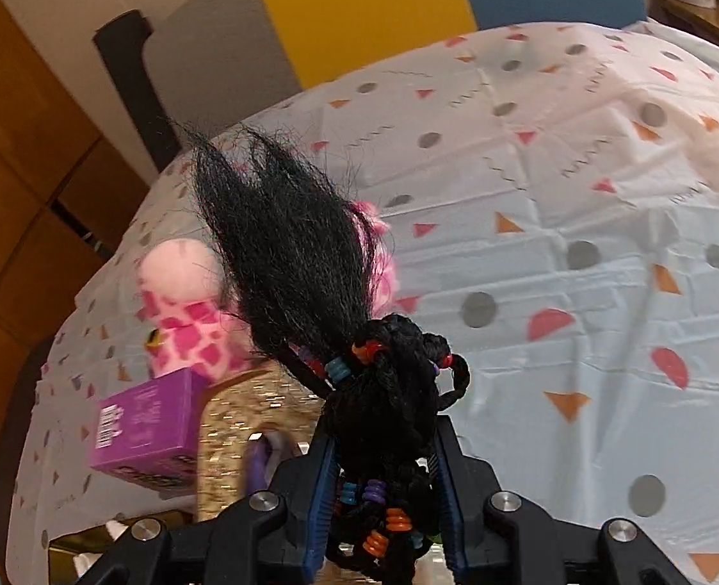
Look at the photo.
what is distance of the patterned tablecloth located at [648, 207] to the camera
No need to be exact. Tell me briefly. The distance from the camera to the patterned tablecloth located at [648, 207] is 28 cm.
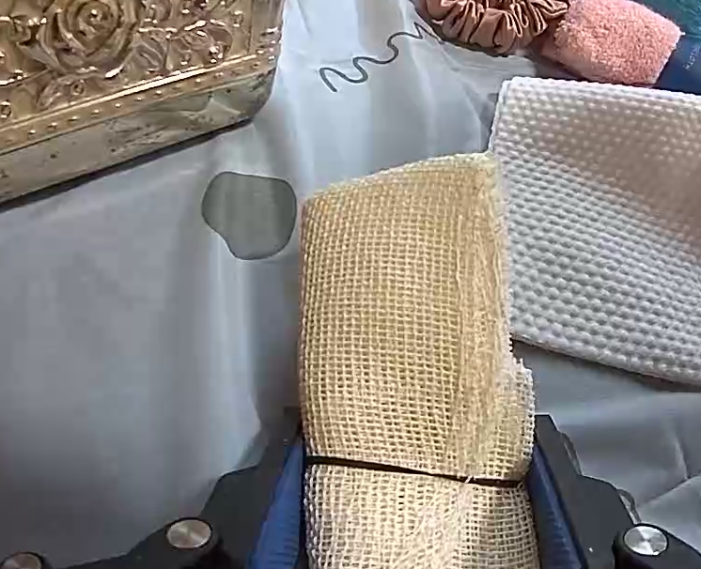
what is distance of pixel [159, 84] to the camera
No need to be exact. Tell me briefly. The distance from the camera to pixel [159, 84] is 14 cm.
